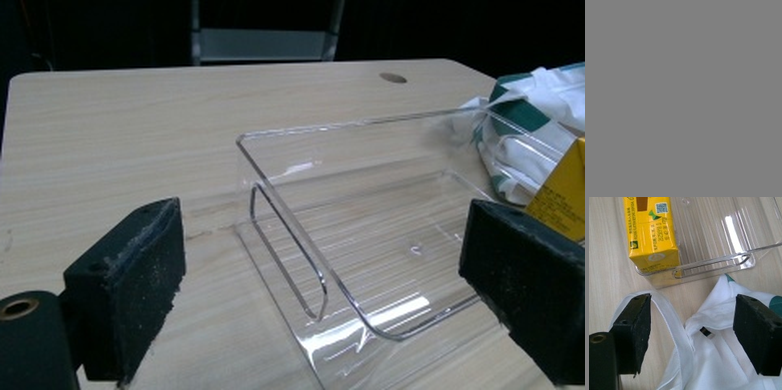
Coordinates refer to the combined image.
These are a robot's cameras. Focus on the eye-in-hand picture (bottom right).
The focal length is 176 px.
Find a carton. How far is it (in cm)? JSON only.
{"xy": [652, 231], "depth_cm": 14.1}
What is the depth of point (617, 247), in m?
0.264
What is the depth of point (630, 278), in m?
0.254
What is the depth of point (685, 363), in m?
0.171
